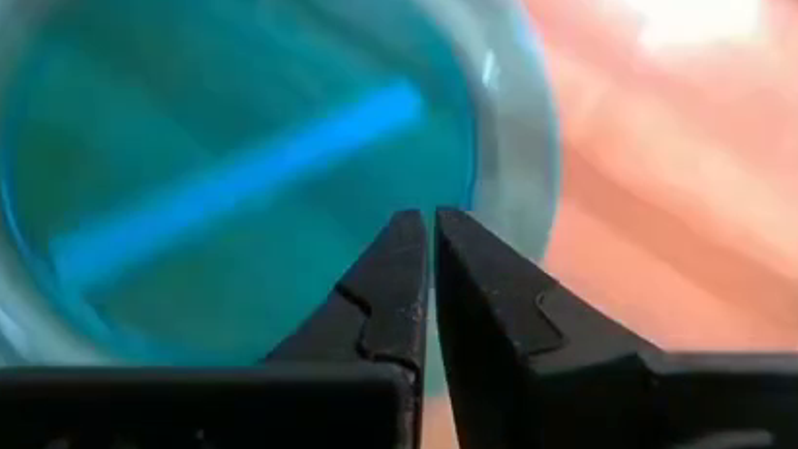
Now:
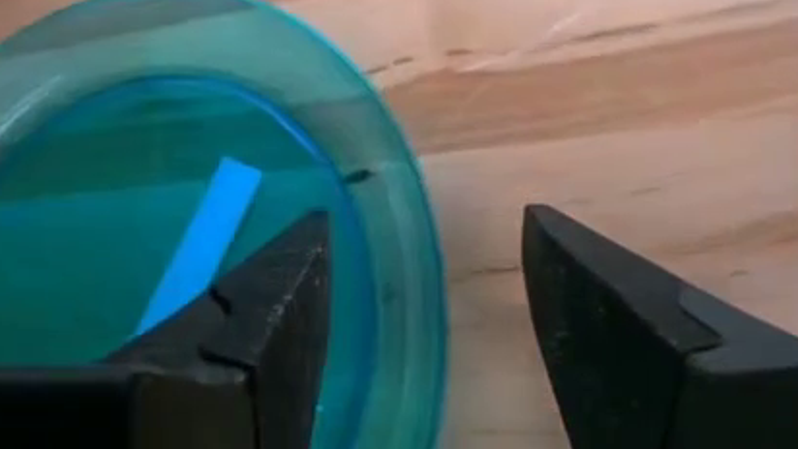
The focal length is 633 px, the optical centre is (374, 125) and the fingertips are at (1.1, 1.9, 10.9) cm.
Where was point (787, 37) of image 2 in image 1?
[778, 285]
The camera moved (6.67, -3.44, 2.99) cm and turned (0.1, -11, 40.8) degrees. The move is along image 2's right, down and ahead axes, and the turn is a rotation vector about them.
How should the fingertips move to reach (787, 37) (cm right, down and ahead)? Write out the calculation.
Same point in image 1: (778, 285)
Lens distortion: small
Corrected for the turn = (778, 285) rotated by (-0.1, 11, -40.8) degrees = (976, -87)
Disparity in x = 976 − 787 = 189 px
Pixels from centre = 976 − 374 = 602 px
Depth = (focal length × move right − pixels from centre × move ahead) / disparity = (633 × 6.67 − 602 × 2.99) / 189 = (4222.11 − 1799.98) / 189 = 2422.13 / 189 = 12.8 cm
Right of the camera = (x − centre x) × depth / focal length = (787 − 374) × 12.8 / 633 = 8.4 cm
Down from the camera = (y − centre y) × depth / focal length = (37 − 125) × 12.8 / 633 = -1.8 cm
From the fingertips = (right, down, depth) − fingertips = (8.4, -1.8, 12.8) − (1.1, 1.9, 10.9) = (7.3, -3.7, 1.9) cm
Between the fingers? no
